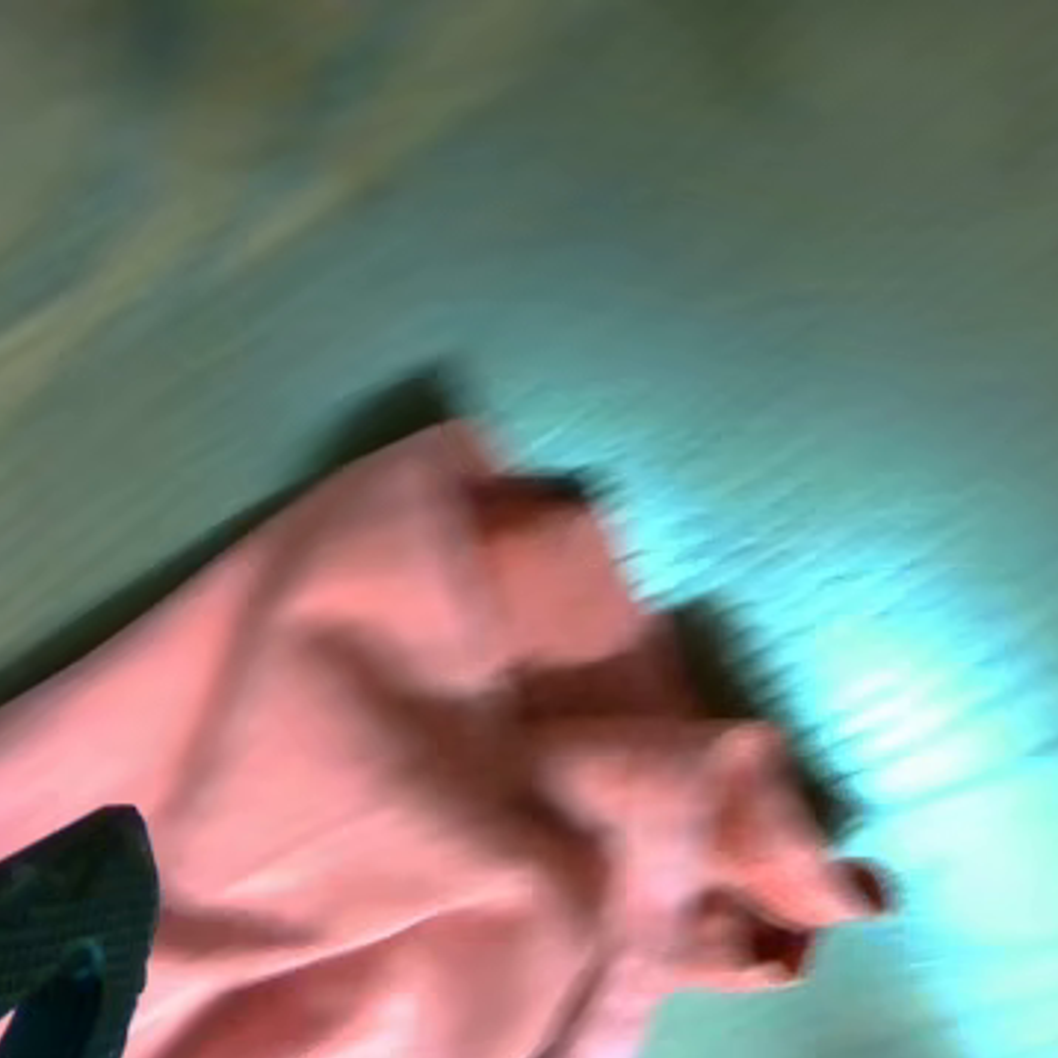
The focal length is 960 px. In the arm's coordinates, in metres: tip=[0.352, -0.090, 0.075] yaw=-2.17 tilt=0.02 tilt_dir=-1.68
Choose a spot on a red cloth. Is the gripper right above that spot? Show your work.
Red cloth: pixel (486, 852)
Spot straight below the gripper: (610, 520)
Error right in the image ≈ -0.024 m
Error up in the image ≈ -0.059 m
Image right, in the arm's axes = (cos(yaw), sin(yaw)) = (cos(-2.17), sin(-2.17)) = (-0.564, -0.826)
Image up, in the arm's axes = (-sin(yaw), cos(yaw)) = (0.826, -0.564)
Move = error right * image right + error up * image up = -0.024 * (-0.564, -0.826) + (-0.059) * (0.826, -0.564) = (-0.035, 0.053) m
Target = tip + move = (0.352, -0.090) + (-0.035, 0.053) = (0.317, -0.037) m
Length of the move = sqrt((-0.035)^2 + 0.053^2) = 0.064 m
Lined up (within 0.02 m)? 0.064 >= 0.02, so no
